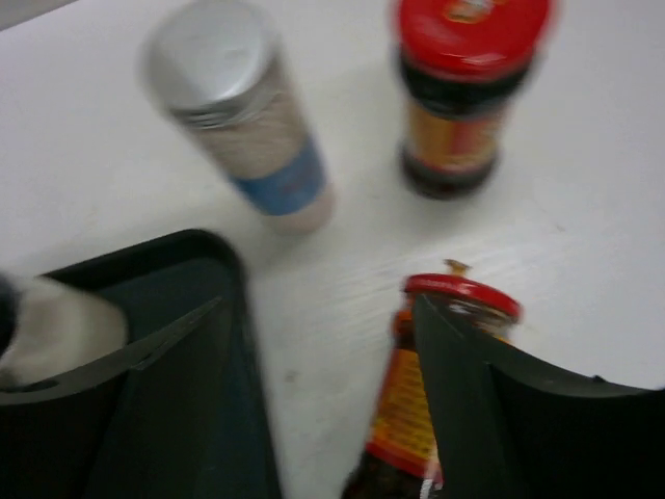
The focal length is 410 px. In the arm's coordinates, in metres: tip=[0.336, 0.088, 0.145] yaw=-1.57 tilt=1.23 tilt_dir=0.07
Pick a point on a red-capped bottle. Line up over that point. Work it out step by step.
Red-capped bottle: pixel (468, 94)
Going straight down, the gripper lands at: (366, 349)
Offset right in the picture ≈ 0.064 m
Offset up in the picture ≈ 0.092 m
Picture right, in the arm's axes = (cos(yaw), sin(yaw)) = (cos(-1.57), sin(-1.57)) = (0.001, -1.000)
Picture up, in the arm's axes = (-sin(yaw), cos(yaw)) = (1.000, 0.001)
Move = offset right · picture right + offset up · picture up = 0.064 · (0.001, -1.000) + 0.092 · (1.000, 0.001) = (0.092, -0.064) m
New position = tip + move = (0.336, 0.088) + (0.092, -0.064) = (0.428, 0.024) m
Length of the move = √(0.092² + (-0.064)²) = 0.112 m
Lined up to begin with (within 0.02 m)? 0.112 ≥ 0.02, so no
